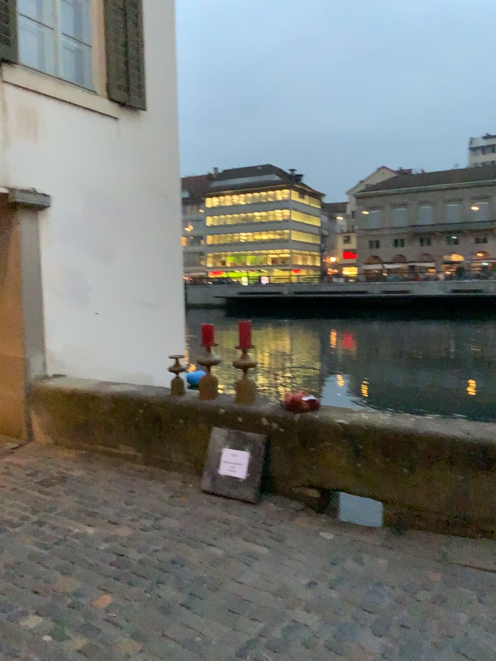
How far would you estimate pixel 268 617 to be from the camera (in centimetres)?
235

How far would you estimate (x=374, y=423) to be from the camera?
3.49m

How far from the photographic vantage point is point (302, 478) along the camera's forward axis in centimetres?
368

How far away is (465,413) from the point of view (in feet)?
11.5

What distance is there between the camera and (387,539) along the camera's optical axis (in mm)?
3133

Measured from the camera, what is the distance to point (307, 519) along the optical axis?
3.44 metres

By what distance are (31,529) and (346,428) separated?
2.00 meters

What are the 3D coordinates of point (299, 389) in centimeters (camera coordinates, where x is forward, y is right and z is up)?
(393, 38, -48)

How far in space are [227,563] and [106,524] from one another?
2.86ft

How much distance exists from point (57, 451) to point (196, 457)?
53.1 inches

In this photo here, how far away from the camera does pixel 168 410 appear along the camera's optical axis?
4.26 metres

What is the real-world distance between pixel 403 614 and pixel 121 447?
2725 millimetres

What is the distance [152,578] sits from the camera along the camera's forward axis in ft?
8.73

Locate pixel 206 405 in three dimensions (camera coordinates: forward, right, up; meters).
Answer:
(4.13, -0.30, -0.62)

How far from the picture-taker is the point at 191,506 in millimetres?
3607

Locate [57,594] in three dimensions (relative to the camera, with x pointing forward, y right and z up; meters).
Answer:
(2.51, -0.87, -1.24)

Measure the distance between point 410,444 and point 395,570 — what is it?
0.77 m
